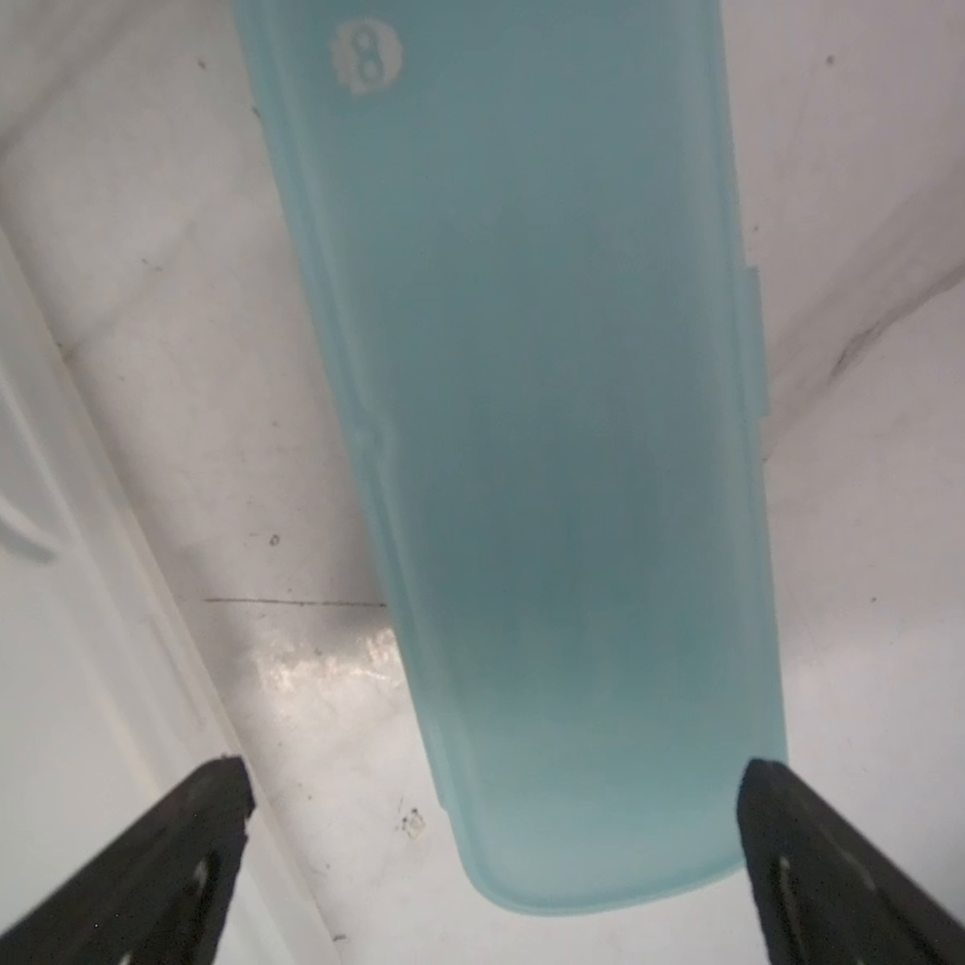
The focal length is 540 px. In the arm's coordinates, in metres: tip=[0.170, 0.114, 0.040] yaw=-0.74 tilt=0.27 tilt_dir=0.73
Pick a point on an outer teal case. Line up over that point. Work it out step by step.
Outer teal case: at (502, 142)
Spot straight below the gripper: (500, 705)
Gap right in the image ≈ 0.000 m
Gap up in the image ≈ 0.105 m
Image right, in the arm's axes = (cos(yaw), sin(yaw)) = (cos(-0.74), sin(-0.74)) = (0.738, -0.674)
Image up, in the arm's axes = (-sin(yaw), cos(yaw)) = (0.674, 0.738)
Move = gap right × image right + gap up × image up = 0.000 × (0.738, -0.674) + 0.105 × (0.674, 0.738) = (0.071, 0.077) m
Goal = tip + move = (0.170, 0.114) + (0.071, 0.077) = (0.241, 0.191) m
Distance to move = √(0.071² + 0.077²) = 0.105 m
Lined up before moving (within 0.02 m)? 0.105 ≥ 0.02, so no
